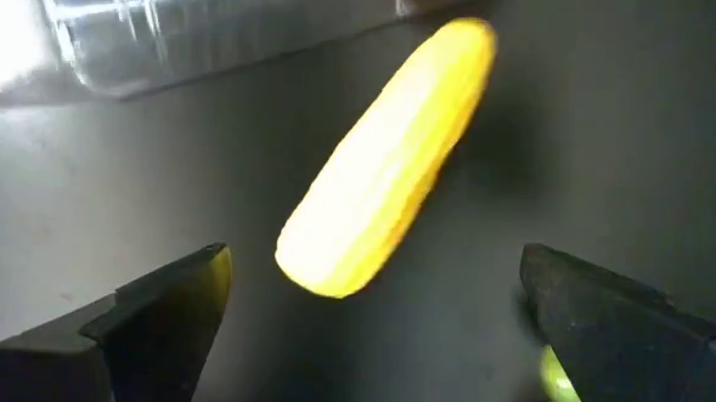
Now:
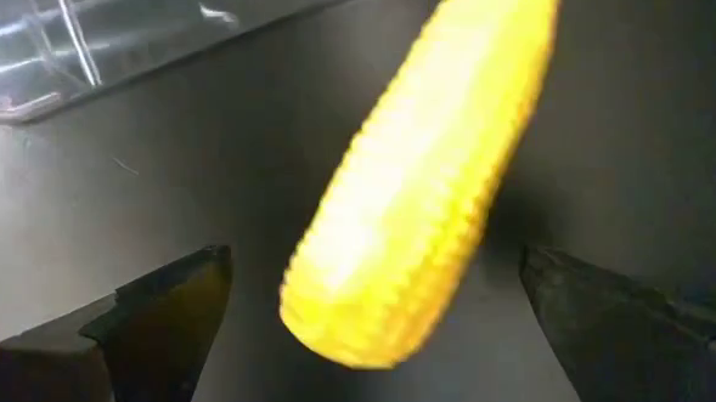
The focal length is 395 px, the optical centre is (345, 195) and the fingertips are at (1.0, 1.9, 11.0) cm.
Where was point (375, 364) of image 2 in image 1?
[341, 294]
